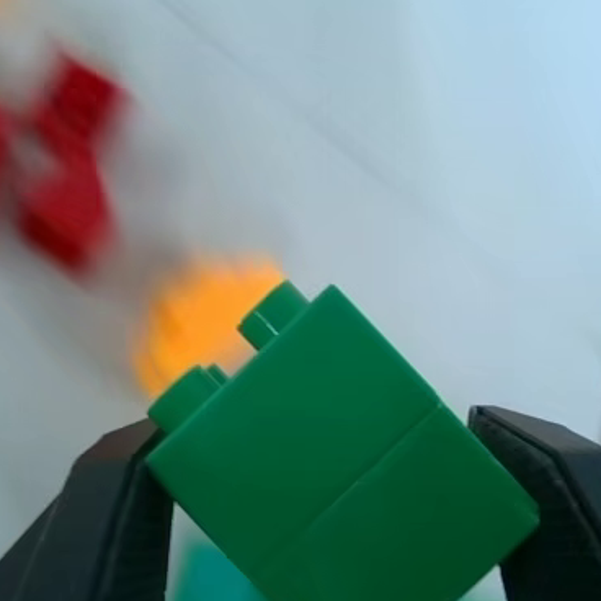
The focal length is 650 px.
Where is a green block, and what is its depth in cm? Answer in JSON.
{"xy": [322, 464], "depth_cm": 8.0}
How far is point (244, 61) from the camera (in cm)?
32.4
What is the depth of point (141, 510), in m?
0.080
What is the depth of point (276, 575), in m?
0.081
